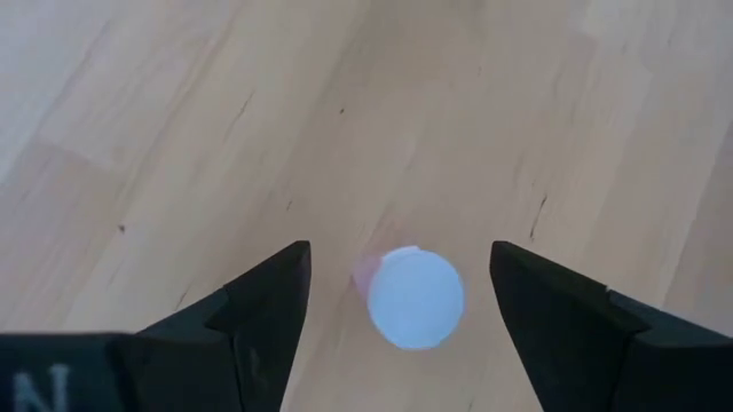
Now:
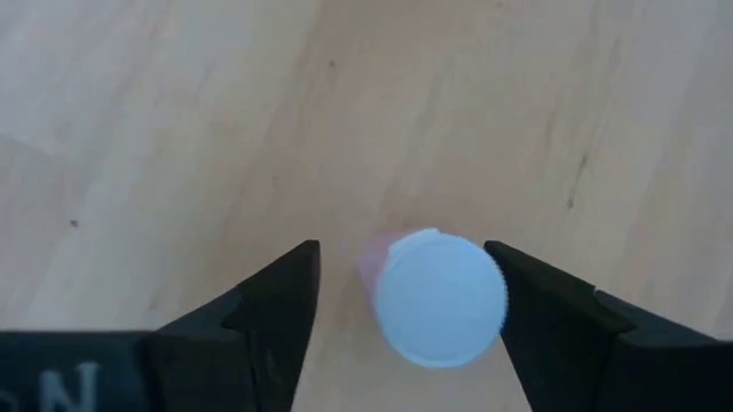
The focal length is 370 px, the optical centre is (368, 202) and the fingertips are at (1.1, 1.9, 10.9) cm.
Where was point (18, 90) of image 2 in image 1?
[88, 115]
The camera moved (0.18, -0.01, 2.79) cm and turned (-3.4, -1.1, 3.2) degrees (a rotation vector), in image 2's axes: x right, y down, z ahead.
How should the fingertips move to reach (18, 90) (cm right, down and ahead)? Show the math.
Match in image 1: (88, 115)
Lens distortion: small
Corrected for the turn = (88, 115) rotated by (3.4, 1.1, -3.2) degrees = (90, 109)
Disparity in x = 90 - 18 = 72 px
Pixels from centre = 90 - 368 = -278 px
Depth = (focal length * move right - pixels from centre * move ahead) / disparity = (370 * 0.18 - (-278) * 2.79) / 72 = (66.6 - (-775.62)) / 72 = 842.22 / 72 = 11.7 cm
Right of the camera = (x - centre x) * depth / focal length = (18 - 368) * 11.7 / 370 = -11.1 cm
Down from the camera = (y - centre y) * depth / focal length = (90 - 202) * 11.7 / 370 = -3.5 cm
From the fingertips = (right, down, depth) - fingertips = (-11.1, -3.5, 11.7) - (1.1, 1.9, 10.9) = (-12.2, -5.4, 0.8) cm
Is that point where the fingertips would close? no
